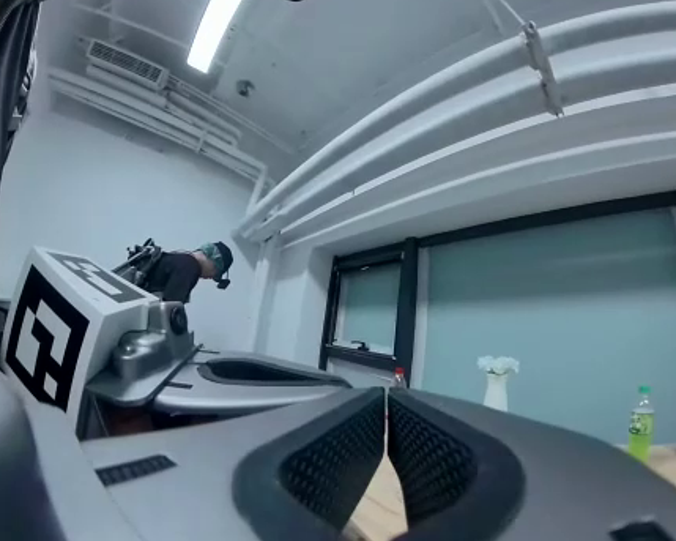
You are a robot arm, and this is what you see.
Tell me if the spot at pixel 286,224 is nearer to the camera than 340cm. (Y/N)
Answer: Y
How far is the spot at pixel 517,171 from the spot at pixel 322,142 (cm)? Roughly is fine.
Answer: Roughly 209cm in a straight line.
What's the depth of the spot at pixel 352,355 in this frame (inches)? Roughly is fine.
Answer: Roughly 73in from the viewpoint.
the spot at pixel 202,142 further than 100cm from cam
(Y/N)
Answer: Y
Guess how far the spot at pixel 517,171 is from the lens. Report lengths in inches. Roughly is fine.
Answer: Somewhere near 35in.
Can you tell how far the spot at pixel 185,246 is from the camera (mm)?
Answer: 2301mm, roughly.
